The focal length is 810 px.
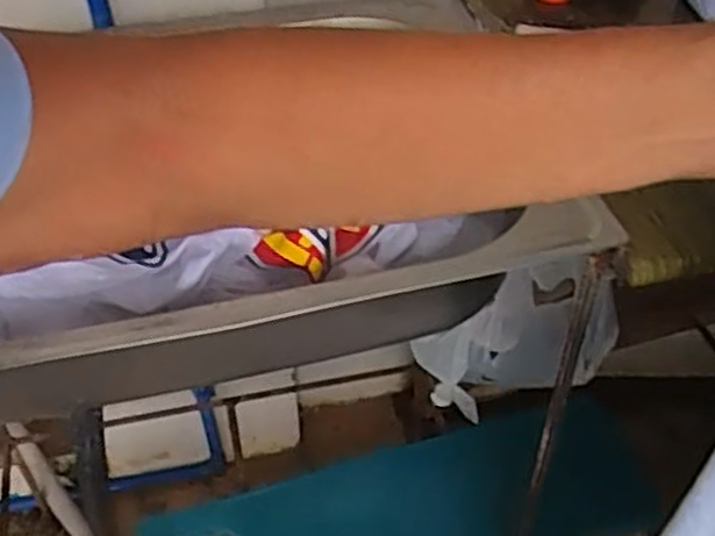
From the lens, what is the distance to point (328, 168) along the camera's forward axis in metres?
0.30

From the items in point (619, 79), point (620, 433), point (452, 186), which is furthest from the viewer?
point (620, 433)

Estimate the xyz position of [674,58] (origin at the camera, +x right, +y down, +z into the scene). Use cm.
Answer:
(10.5, -6.9, 27.0)

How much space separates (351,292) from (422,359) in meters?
0.41

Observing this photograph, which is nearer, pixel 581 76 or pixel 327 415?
pixel 581 76

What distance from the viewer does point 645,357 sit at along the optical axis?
4.612ft

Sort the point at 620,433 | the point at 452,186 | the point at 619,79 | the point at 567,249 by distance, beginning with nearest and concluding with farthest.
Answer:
the point at 619,79, the point at 452,186, the point at 567,249, the point at 620,433

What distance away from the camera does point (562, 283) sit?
0.83 meters

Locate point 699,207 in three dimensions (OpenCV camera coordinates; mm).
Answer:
(243, -43, 583)

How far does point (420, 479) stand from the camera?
103.0 cm

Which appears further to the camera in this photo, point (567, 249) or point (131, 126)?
point (567, 249)

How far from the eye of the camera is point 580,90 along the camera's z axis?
27.6 cm

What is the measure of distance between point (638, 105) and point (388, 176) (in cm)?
9.0

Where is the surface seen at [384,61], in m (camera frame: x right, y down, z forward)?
(0.010, -0.075, 0.292)

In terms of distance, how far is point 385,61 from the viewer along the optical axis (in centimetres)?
29.2

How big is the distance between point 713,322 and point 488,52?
1194 mm

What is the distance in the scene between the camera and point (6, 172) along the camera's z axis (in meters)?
0.23

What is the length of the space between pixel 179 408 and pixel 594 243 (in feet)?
2.58

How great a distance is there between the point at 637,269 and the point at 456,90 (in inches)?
12.78

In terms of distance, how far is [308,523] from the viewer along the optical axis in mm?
1020

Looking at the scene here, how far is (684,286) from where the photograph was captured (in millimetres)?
1151

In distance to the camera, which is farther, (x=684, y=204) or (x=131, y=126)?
(x=684, y=204)

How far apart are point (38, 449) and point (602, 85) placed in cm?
120.0
